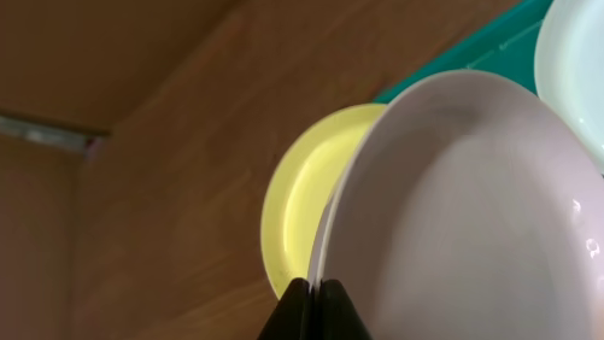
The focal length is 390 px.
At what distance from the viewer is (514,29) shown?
0.901ft

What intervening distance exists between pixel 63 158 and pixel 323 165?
64.1cm

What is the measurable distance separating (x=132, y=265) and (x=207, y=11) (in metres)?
0.38

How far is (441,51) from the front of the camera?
0.32m

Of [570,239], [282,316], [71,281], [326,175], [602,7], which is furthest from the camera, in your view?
[71,281]

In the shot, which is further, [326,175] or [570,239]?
[326,175]

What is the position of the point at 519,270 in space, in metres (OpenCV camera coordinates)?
(0.090, 0.042, 0.159)

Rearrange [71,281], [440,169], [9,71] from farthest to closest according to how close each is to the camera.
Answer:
1. [71,281]
2. [9,71]
3. [440,169]

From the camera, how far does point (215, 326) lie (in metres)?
0.43

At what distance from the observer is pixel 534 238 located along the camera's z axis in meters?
0.16

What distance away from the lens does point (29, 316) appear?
24.66 inches

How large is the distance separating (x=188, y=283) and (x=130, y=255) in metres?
0.16

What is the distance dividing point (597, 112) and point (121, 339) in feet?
1.95

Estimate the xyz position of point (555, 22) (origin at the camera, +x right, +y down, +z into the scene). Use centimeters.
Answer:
(16.4, -9.5, 24.2)

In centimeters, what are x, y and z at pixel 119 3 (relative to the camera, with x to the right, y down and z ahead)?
(-23.8, -21.9, 51.3)

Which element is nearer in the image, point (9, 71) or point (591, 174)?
point (591, 174)

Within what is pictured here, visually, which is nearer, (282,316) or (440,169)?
(282,316)

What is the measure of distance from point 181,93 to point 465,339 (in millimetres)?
544

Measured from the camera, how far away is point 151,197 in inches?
22.98

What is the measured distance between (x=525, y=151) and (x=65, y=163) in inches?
32.40

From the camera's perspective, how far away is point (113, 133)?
73.3 cm

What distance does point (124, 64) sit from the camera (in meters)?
0.61

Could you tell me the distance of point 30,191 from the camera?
2.309 feet
